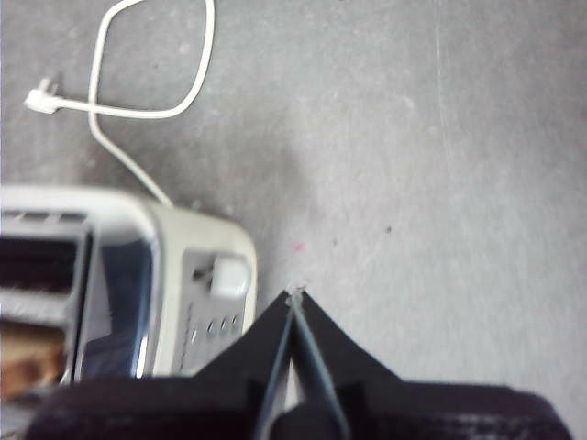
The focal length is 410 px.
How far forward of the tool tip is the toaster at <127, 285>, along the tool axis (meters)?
0.104

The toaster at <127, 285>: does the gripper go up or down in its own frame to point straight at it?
down

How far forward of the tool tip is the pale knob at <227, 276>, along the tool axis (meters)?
0.150

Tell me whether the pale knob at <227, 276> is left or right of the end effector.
left

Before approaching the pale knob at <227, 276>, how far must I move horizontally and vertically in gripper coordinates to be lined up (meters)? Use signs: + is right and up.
(-0.053, -0.075)

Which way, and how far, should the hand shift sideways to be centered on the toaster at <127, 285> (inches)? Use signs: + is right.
-4.1

